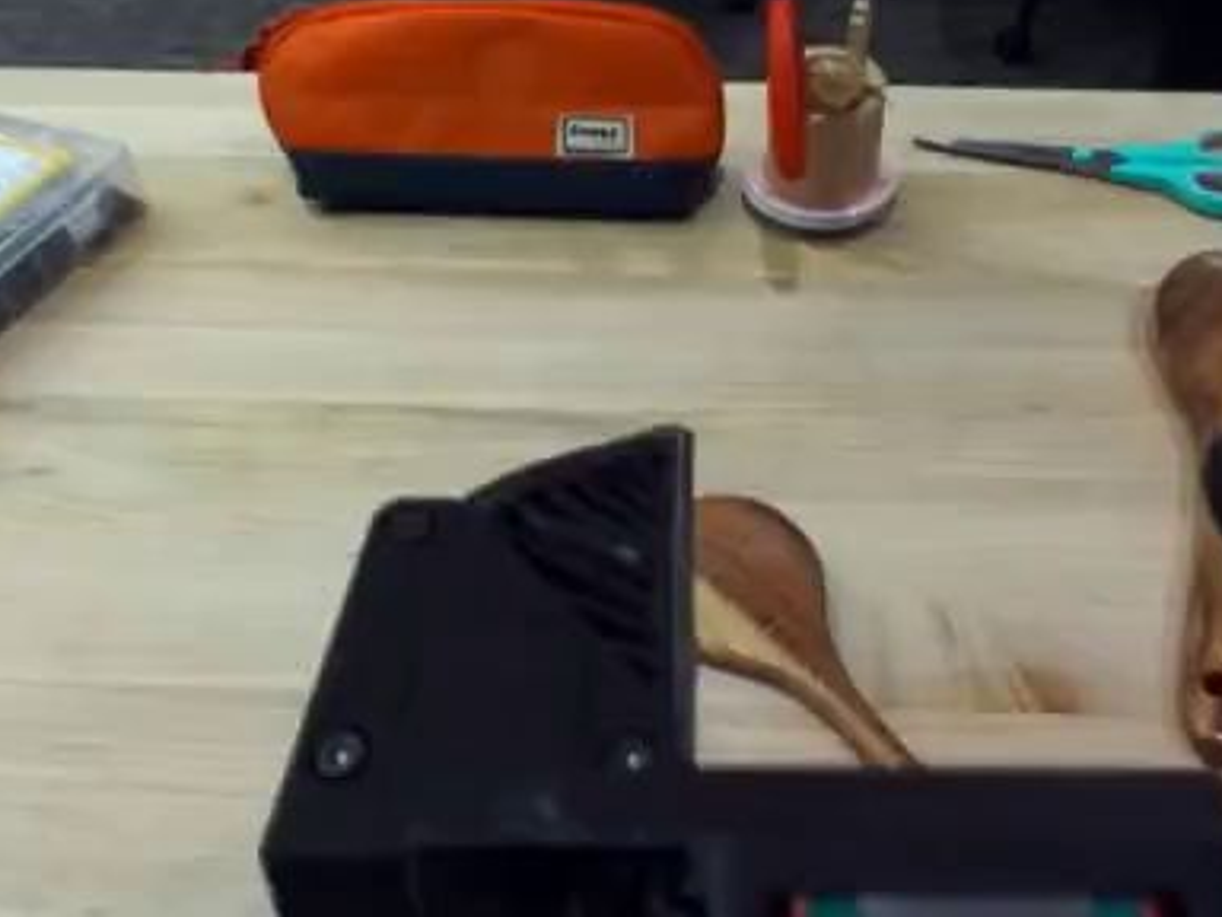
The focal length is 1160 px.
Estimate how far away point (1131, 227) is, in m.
0.60
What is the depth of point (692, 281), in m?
0.57
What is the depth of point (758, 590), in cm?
42.5
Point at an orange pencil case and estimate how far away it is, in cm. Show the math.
Location: (494, 100)
Opposite edges: (258, 100), (722, 109)
Size in pixels = sqrt((722 - 258)**2 + (109 - 100)**2) = 464 px
Real size ~ 23.4 cm
Depth = focal length * real size / size in pixels = 1160 * 23.4 / 464 = 58.5 cm
